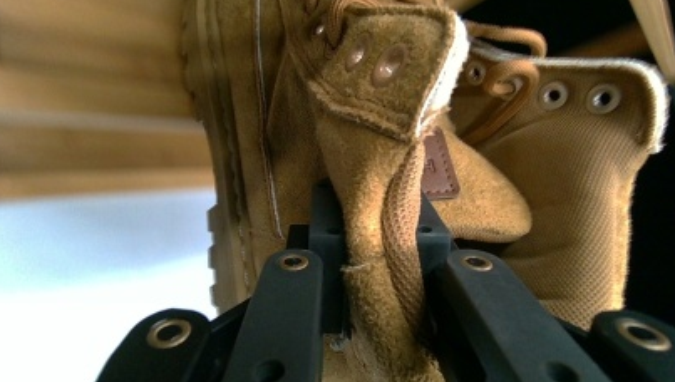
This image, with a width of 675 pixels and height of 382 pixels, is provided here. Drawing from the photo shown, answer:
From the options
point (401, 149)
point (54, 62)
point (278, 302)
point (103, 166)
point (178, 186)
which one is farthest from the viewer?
point (178, 186)

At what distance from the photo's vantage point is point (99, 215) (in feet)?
1.045

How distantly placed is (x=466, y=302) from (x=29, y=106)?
17.9cm

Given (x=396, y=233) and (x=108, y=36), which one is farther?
(x=108, y=36)

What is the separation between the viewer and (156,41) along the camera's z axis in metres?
0.193

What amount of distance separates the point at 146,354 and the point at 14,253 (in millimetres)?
313

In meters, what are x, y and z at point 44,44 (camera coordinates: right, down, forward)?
(-0.129, -0.064, 0.156)

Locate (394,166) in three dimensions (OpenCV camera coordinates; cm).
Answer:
(1.3, -0.6, 8.6)

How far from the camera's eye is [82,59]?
0.165 m

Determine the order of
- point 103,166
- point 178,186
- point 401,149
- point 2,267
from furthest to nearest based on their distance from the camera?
point 178,186
point 103,166
point 2,267
point 401,149

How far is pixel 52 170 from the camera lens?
297 mm

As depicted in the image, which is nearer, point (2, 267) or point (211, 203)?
point (2, 267)

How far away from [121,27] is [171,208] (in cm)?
21.5

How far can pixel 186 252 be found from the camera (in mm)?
364

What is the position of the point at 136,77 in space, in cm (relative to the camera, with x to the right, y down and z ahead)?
(-10.1, -5.7, 18.0)

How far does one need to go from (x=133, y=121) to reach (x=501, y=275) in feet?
0.571

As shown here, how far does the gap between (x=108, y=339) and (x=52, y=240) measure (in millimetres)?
94

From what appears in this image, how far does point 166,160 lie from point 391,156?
0.336m

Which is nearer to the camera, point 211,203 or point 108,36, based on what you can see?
point 108,36

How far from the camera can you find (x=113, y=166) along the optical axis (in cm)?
33.0

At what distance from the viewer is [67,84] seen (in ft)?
0.517

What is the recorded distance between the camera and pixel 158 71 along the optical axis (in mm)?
189

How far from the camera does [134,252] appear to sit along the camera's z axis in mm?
332
